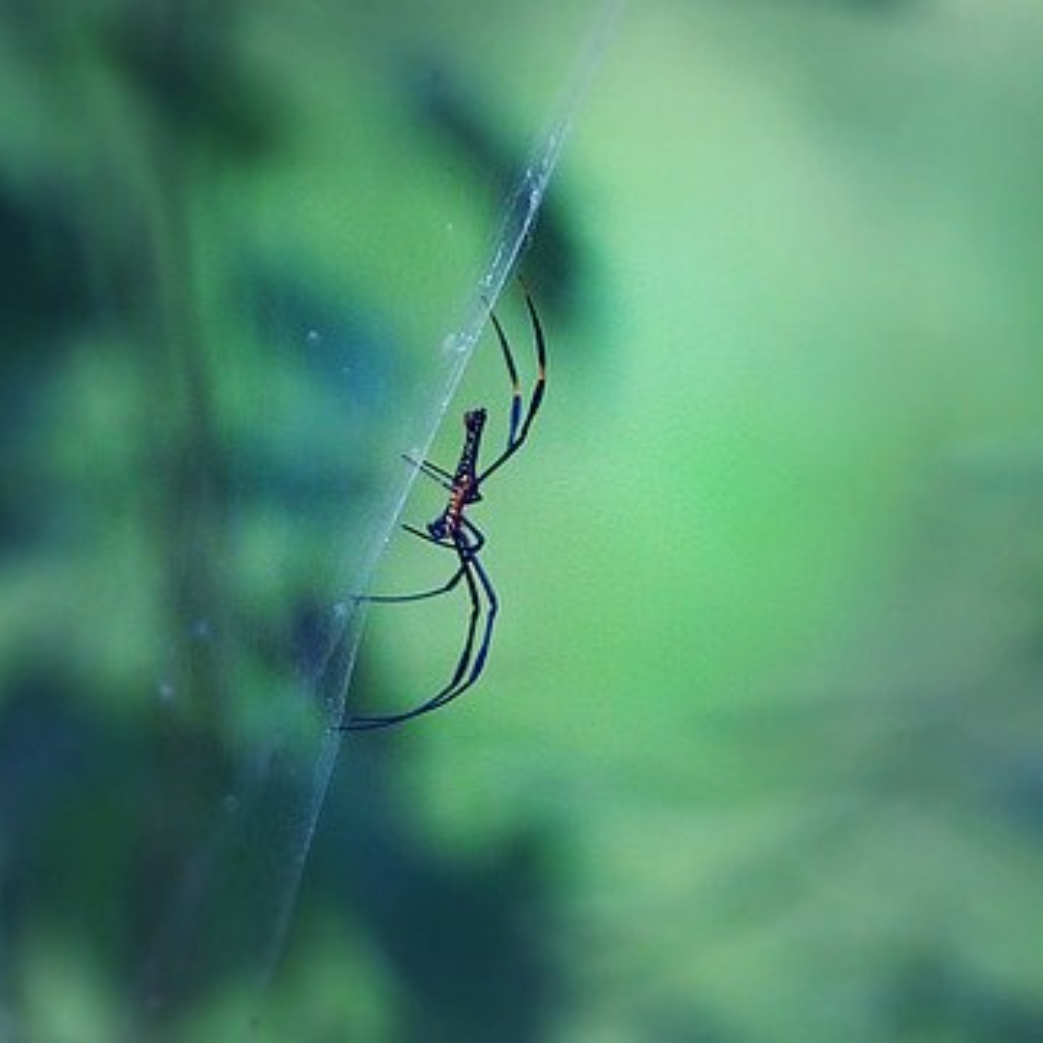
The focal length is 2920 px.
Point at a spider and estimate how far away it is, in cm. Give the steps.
Position in the image: (467, 531)
Opposite edges: (415, 717), (525, 294)
Size in the image = √((525 − 415)² + (717 − 294)²) = 437 px
Physical size ≈ 11.5 cm
Depth = focal length × physical size / size in the image = 2920 × 11.5 / 437 = 76.8 cm
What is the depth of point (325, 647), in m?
0.76
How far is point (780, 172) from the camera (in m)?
0.78
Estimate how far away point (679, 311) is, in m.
0.78
